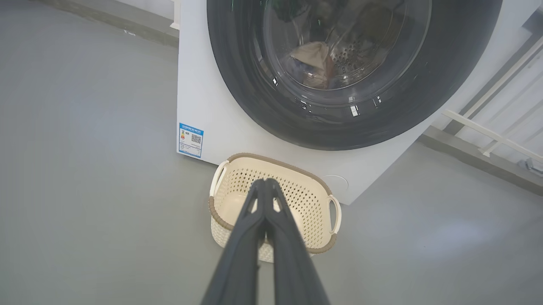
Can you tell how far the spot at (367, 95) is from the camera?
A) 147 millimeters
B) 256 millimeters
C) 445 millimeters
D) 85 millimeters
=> C
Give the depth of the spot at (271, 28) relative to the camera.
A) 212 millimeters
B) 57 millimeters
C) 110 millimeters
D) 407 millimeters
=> D
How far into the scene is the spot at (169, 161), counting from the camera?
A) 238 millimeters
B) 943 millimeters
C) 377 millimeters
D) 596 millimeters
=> D
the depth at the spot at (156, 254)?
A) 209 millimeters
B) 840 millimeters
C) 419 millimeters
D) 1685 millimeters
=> C
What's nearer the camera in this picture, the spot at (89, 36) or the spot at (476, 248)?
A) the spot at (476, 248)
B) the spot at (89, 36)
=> A
